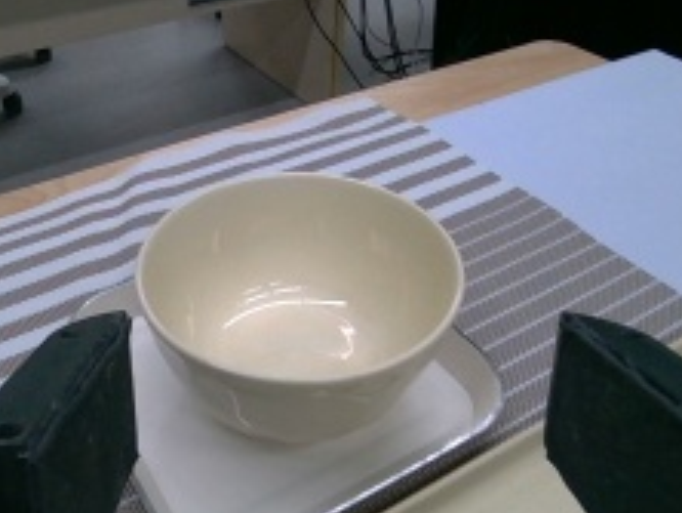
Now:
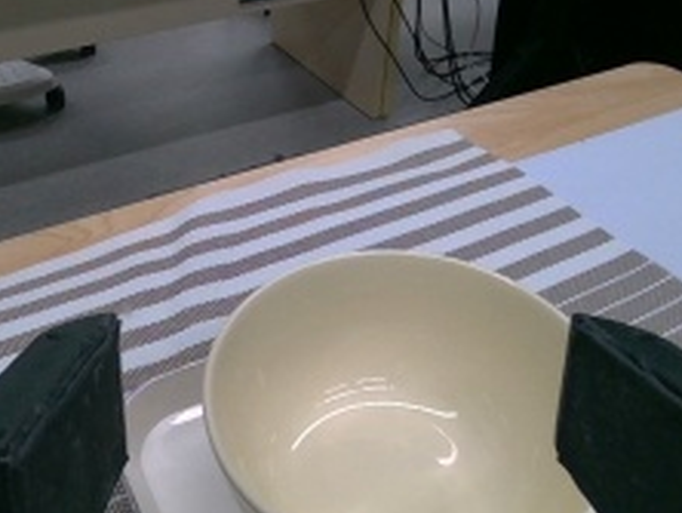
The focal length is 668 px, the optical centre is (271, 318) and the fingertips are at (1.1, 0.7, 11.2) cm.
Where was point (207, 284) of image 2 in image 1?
[149, 226]
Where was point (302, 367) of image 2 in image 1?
[222, 269]
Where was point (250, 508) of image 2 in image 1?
[186, 364]
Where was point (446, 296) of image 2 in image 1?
[339, 207]
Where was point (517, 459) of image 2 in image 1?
[399, 332]
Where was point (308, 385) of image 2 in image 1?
[227, 286]
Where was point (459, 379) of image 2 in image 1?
[356, 278]
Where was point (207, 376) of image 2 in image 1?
[138, 277]
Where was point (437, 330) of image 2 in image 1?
[334, 237]
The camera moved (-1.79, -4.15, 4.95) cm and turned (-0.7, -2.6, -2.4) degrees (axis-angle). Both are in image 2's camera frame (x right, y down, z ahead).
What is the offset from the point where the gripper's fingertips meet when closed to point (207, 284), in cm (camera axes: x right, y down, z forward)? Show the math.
Match in image 1: (149, 226)
Lens distortion: small
Without the rotation = (149, 226) rotated by (0.7, 2.6, 2.4) degrees = (184, 214)
Shift in y = 214 - 284 = -70 px
Pixels from centre = 214 - 318 = -104 px
Depth = (focal length × move down - pixels from centre × move ahead) / shift = (668 × (-4.15) - (-104) × 4.95) / (-70) = (-2772.2 - (-514.8)) / (-70) = -2257.4 / (-70) = 32.2 cm
Right of the camera = (x - centre x) × depth / focal length = (207 - 271) × 32.2 / 668 = -3.1 cm
Down from the camera = (y - centre y) × depth / focal length = (284 - 318) × 32.2 / 668 = -1.6 cm
From the fingertips = (right, down, depth) - fingertips = (-3.1, -1.6, 32.2) - (1.1, 0.7, 11.2) = (-4.2, -2.3, 21.0) cm
Between the fingers? no
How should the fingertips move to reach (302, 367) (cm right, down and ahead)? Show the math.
Match in image 1: (222, 269)
Lens distortion: small
Without the rotation = (222, 269) rotated by (0.7, 2.6, 2.4) degrees = (255, 260)
Shift in y = 260 - 367 = -107 px
Pixels from centre = 260 - 318 = -58 px
Depth = (focal length × move down - pixels from centre × move ahead) / shift = (668 × (-4.15) - (-58) × 4.95) / (-107) = (-2772.2 - (-287.1)) / (-107) = -2485.1 / (-107) = 23.2 cm
Right of the camera = (x - centre x) × depth / focal length = (302 - 271) × 23.2 / 668 = 1.1 cm
Down from the camera = (y - centre y) × depth / focal length = (367 - 318) × 23.2 / 668 = 1.7 cm
From the fingertips = (right, down, depth) - fingertips = (1.1, 1.7, 23.2) - (1.1, 0.7, 11.2) = (0.0, 1.0, 12.0) cm
Between the fingers? no
